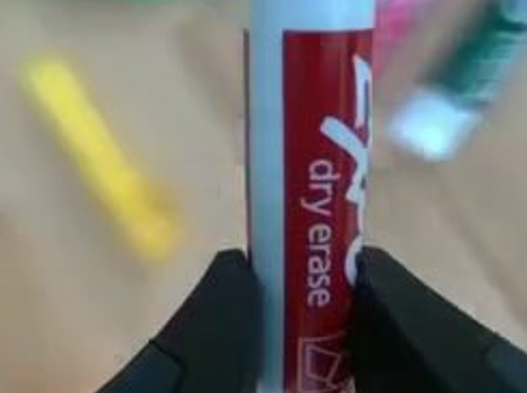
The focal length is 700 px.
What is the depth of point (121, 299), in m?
0.252
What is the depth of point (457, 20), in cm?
21.2
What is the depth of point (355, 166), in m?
0.092
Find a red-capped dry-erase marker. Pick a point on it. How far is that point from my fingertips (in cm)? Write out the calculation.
Where the fingertips would meet: at (316, 287), depth: about 10.9 cm
Red-capped dry-erase marker: at (310, 175), depth: about 9.0 cm
Forward = object depth - fingertip depth = 9.0 - 10.9 = -1.9 cm
Right of the fingertips: about -0.3 cm
Down from the fingertips: about -1.8 cm
Total distance = sqrt(forward^2 + right^2 + down^2) = sqrt((-1.9)^2 + (-0.3)^2 + (-1.8)^2) = 2.6 cm
